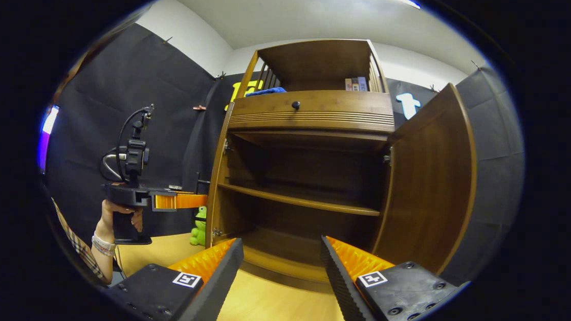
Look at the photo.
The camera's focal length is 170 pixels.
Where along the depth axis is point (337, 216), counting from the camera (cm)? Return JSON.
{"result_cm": 74.0}
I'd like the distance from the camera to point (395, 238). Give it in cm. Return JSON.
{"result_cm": 24.1}
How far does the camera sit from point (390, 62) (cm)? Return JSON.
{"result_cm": 132.6}
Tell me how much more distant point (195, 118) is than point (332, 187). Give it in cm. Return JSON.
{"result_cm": 35.6}
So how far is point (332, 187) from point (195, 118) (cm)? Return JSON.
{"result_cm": 113.0}
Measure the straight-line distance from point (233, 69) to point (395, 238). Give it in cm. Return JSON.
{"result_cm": 258.6}
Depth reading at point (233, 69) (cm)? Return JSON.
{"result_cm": 195.1}
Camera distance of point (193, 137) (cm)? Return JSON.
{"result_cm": 107.7}
